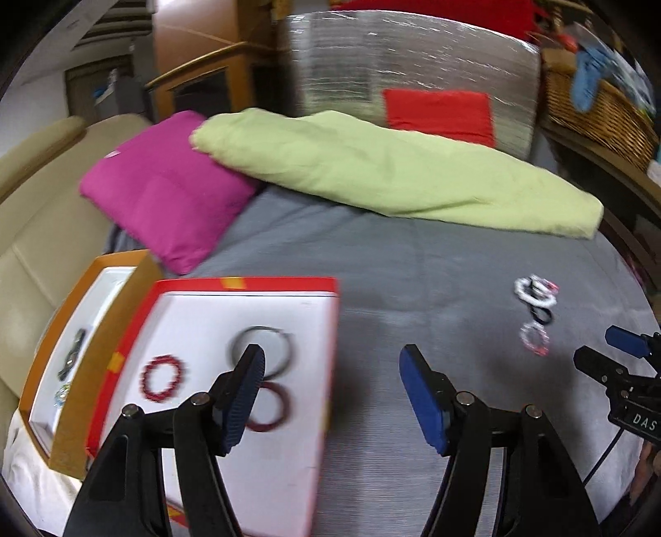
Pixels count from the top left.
What distance is there between the surface at (406, 237) and the rolled green blanket at (372, 169)? Tell me briefly.
Answer:
5.1 inches
Report the depth value at the red tray at (248, 283). Tell me briefly.
Answer:
That's 11.2 inches.
Camera distance of the surface at (444, 401)? Tell me briefly.
Answer:
Somewhere near 2.9 inches.
the depth at the magenta cushion at (165, 194)? Tell me briefly.
Answer:
It's roughly 13.9 inches from the lens.
